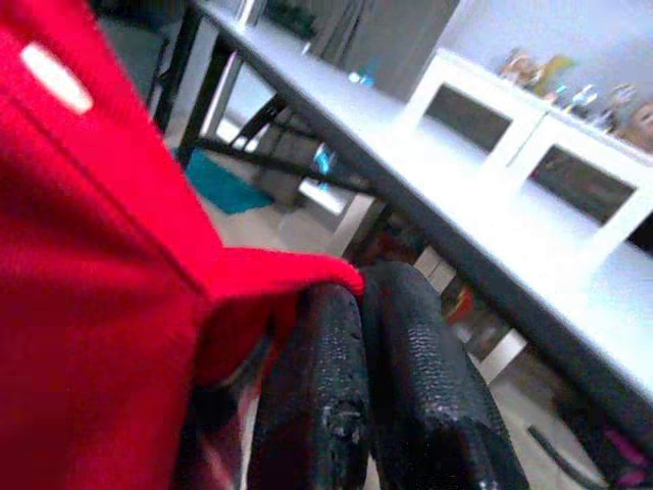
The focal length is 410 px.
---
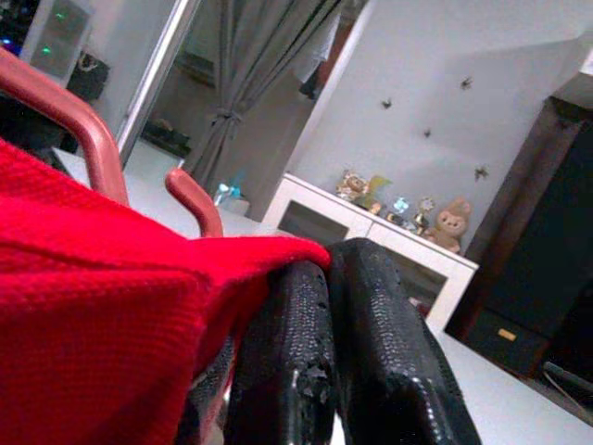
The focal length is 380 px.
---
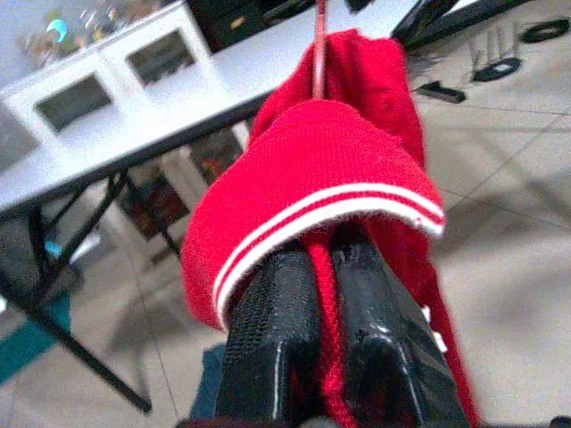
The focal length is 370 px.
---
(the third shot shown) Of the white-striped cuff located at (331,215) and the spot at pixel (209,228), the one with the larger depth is the spot at pixel (209,228).
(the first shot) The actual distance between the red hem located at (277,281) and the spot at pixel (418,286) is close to 27 mm.
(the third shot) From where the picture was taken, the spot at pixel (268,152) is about 83 mm away.
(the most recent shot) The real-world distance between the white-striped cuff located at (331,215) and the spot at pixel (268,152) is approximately 27 mm.
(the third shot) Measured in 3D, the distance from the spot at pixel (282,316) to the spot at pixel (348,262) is 19 mm.
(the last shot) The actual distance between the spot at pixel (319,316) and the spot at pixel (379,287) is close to 12 mm.
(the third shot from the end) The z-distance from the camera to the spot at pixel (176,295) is 64 mm.
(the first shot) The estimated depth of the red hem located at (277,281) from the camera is 77 mm.
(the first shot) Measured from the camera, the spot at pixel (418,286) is 80 mm away.
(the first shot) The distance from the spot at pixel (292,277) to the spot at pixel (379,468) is 36 mm.
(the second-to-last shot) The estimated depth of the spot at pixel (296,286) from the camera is 70 mm.
